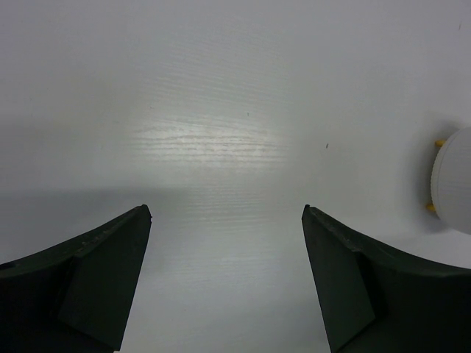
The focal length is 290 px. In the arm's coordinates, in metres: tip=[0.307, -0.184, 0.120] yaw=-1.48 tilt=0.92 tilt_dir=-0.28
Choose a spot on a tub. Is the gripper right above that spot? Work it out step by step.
Tub: at (454, 180)
Going straight down, the gripper lands at: (174, 194)
Error right in the image ≈ 0.325 m
Error up in the image ≈ 0.006 m
Image right, in the arm's axes = (cos(yaw), sin(yaw)) = (cos(-1.48), sin(-1.48)) = (0.091, -0.996)
Image up, in the arm's axes = (-sin(yaw), cos(yaw)) = (0.996, 0.091)
Move = error right * image right + error up * image up = 0.325 * (0.091, -0.996) + 0.006 * (0.996, 0.091) = (0.036, -0.323) m
Goal = tip + move = (0.307, -0.184) + (0.036, -0.323) = (0.343, -0.507) m
Distance to move = sqrt(0.036^2 + (-0.323)^2) = 0.325 m
Lined up (within 0.02 m)? 0.325 >= 0.02, so no
